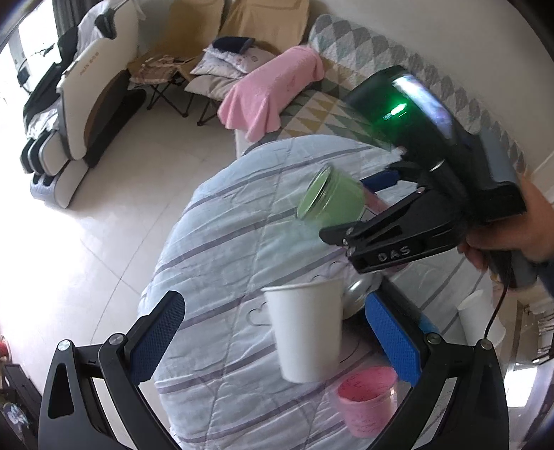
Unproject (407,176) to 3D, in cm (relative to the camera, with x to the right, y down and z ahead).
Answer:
(12.4, -4.7, 17.6)

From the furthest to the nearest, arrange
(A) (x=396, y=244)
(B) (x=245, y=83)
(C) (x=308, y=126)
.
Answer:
(C) (x=308, y=126) → (B) (x=245, y=83) → (A) (x=396, y=244)

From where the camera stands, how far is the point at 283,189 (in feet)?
0.885

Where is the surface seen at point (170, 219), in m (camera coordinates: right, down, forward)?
(-0.528, -0.030, 0.989)

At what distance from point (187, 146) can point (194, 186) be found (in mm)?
311

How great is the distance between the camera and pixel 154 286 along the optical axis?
0.680ft

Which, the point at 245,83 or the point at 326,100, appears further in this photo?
the point at 326,100

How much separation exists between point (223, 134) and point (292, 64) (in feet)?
2.168

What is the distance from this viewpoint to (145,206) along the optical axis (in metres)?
1.000

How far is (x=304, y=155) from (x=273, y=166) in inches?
2.05

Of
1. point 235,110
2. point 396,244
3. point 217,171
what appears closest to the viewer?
point 396,244

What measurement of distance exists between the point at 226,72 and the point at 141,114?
865 millimetres

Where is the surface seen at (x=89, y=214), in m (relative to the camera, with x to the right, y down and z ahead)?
(-1.106, -0.073, 0.933)

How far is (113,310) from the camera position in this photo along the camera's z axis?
760 millimetres

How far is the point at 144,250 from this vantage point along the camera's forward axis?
0.907 metres

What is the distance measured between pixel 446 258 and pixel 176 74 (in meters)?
1.497

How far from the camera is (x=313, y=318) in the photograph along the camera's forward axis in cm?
15.6

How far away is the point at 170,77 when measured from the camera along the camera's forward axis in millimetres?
951

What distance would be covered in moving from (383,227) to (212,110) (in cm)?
145.8

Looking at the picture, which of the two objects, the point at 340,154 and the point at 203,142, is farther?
the point at 203,142

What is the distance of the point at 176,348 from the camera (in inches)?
6.99

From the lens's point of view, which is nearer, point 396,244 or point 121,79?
point 396,244

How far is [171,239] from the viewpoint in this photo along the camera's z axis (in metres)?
0.234
